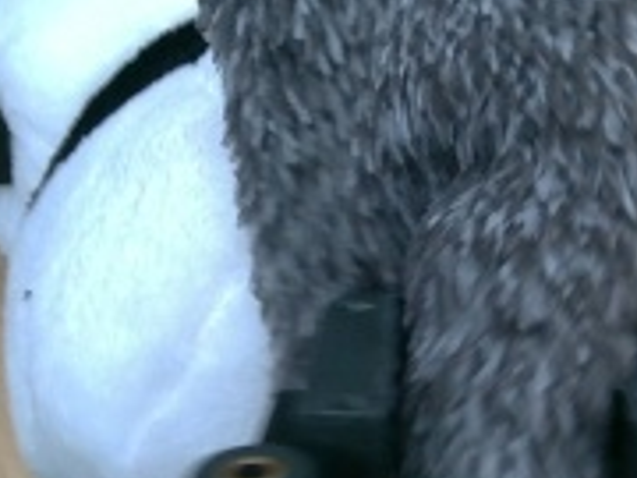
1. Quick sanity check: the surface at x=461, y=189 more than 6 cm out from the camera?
Yes
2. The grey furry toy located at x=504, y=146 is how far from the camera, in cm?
8.9 cm
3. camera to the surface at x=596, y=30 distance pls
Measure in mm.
87 mm
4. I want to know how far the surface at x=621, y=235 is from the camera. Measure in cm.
8.1 cm
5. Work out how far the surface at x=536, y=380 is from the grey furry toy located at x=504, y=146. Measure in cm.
2.8 cm
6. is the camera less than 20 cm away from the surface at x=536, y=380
Yes
